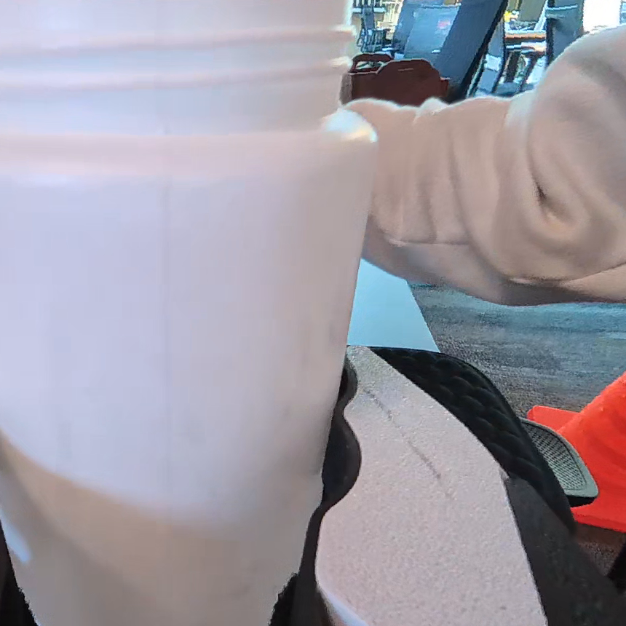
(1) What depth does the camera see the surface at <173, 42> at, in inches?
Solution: The camera is 2.6 in from the surface at <173, 42>.
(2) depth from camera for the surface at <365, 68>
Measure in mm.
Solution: I'd say 2203 mm.
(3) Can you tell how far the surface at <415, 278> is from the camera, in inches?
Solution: Around 16.6 in.
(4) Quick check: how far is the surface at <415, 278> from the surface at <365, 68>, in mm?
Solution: It comes to 1945 mm.
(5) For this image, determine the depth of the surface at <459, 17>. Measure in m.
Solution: Approximately 2.366 m.
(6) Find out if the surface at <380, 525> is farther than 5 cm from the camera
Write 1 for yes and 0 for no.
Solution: 1
